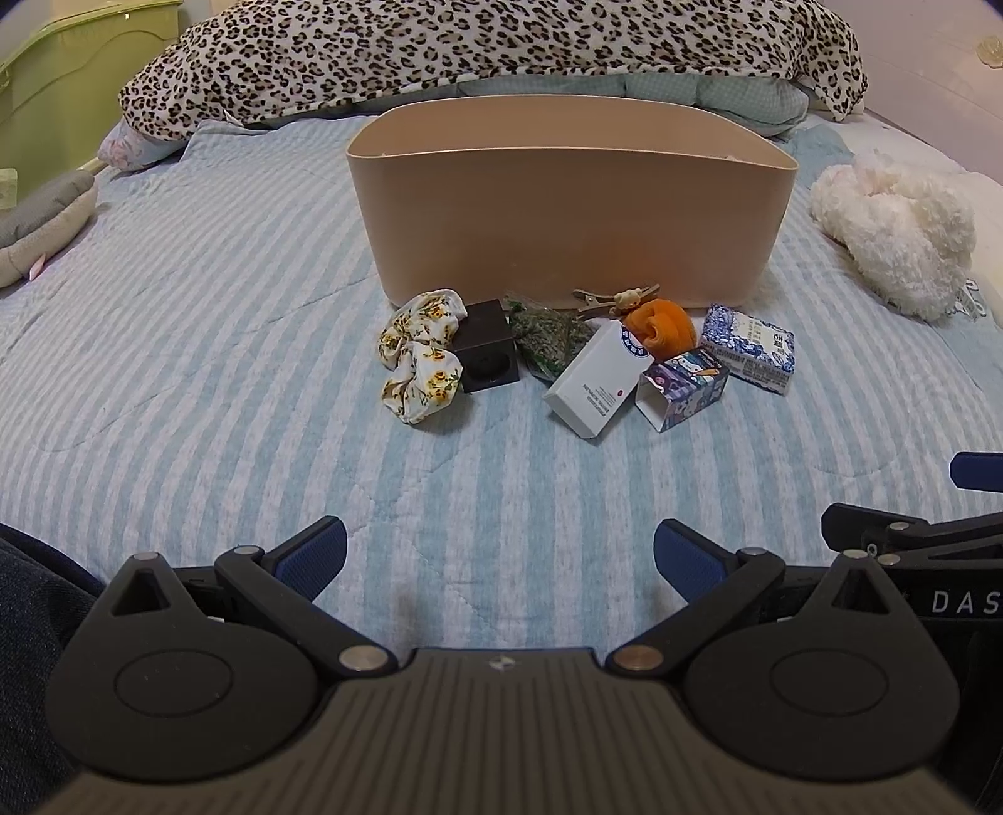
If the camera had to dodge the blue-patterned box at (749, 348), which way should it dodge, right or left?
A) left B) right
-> A
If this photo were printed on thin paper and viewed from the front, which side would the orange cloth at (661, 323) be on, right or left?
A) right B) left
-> A
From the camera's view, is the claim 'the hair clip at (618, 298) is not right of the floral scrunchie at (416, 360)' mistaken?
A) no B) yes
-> B
